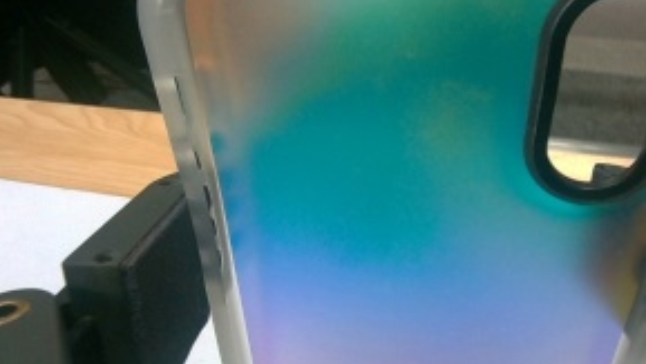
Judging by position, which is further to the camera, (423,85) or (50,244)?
(50,244)

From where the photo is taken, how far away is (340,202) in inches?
3.13

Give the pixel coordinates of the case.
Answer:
(432,228)

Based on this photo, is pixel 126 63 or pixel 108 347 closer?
pixel 108 347

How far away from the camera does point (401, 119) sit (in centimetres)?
7.2

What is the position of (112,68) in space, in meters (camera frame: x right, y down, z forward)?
(-0.629, -0.342, 1.545)

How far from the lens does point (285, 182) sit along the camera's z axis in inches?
3.13

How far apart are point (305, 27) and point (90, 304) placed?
0.051m

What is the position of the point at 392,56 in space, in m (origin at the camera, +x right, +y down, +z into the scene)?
(0.010, -0.018, 0.069)

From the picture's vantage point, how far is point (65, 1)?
4.848ft

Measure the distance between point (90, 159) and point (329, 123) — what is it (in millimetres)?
375

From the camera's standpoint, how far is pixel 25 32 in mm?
1499

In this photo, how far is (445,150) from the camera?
0.073 metres

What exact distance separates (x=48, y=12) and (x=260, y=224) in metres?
1.672

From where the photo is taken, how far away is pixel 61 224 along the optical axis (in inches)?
13.04

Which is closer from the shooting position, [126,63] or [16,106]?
[16,106]

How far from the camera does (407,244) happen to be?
8.1 centimetres
